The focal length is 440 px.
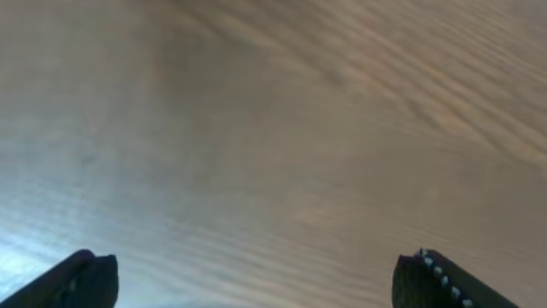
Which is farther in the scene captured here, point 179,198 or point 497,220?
point 497,220

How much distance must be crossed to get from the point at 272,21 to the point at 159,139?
0.400 ft

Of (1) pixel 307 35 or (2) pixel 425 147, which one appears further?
(2) pixel 425 147

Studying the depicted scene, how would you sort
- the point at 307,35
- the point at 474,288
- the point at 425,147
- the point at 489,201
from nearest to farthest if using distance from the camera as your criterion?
the point at 474,288, the point at 307,35, the point at 425,147, the point at 489,201

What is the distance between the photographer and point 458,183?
1.297 feet

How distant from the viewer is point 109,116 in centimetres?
29.5

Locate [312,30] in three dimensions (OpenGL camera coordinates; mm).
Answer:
(31, 97, -340)

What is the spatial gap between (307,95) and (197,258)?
0.147 meters

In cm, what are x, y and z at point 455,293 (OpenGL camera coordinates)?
(3.1, -2.4, -7.9)

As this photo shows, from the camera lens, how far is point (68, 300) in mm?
81

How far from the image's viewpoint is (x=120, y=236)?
304 millimetres

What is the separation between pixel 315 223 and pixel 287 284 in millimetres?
51

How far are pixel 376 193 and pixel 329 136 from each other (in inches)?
2.51

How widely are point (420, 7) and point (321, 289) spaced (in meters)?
0.248

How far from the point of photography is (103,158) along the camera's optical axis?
29.6 centimetres

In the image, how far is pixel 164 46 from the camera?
0.304m

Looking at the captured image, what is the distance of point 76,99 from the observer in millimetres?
288

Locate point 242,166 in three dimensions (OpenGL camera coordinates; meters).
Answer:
(-0.024, -0.009, -0.329)

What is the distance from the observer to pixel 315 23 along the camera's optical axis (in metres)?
0.340

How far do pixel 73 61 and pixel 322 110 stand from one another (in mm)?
184

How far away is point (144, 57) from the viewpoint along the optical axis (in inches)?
11.81

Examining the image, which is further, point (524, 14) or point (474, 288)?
point (524, 14)

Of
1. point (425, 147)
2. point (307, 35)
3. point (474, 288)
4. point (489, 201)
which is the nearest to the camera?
point (474, 288)
